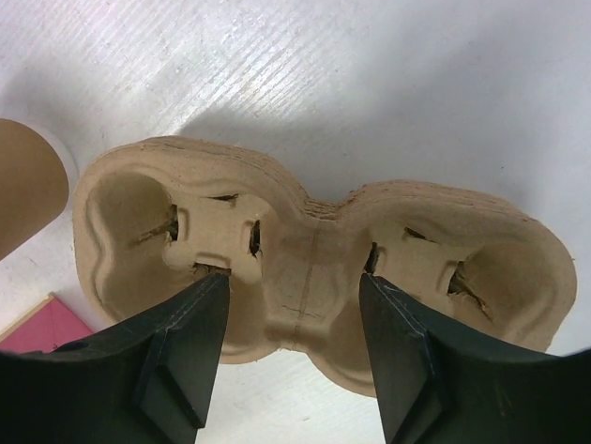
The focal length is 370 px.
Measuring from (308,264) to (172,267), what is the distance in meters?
0.091

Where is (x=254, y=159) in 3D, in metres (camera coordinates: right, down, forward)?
(-0.017, -0.026, 0.155)

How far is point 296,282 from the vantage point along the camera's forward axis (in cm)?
16.1

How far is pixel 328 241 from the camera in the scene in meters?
0.156

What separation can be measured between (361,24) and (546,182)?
128mm

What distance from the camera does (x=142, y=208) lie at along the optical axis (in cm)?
18.2

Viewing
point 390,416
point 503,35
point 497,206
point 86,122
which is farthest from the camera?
point 86,122

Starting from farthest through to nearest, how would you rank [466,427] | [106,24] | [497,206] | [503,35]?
[106,24] > [503,35] > [497,206] > [466,427]

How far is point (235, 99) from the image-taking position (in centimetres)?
19.9

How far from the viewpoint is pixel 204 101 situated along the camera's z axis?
20.2cm

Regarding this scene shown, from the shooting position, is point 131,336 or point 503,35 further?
point 503,35

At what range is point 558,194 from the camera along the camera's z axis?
0.197m

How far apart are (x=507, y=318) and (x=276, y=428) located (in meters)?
0.213

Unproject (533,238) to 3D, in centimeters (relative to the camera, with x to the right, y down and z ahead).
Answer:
(9.1, 0.6, 14.0)

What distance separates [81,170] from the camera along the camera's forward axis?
0.747 ft

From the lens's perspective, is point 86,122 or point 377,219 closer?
point 377,219

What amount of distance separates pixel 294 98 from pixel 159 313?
138 mm

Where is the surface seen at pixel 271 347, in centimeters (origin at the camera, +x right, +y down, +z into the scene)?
(-1.2, 6.1, 17.8)

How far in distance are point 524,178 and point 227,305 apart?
0.551 feet

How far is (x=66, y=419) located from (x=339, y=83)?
0.178 meters

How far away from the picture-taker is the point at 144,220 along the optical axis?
185 mm

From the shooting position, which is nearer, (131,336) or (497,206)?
(131,336)

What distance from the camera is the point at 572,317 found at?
0.738 feet
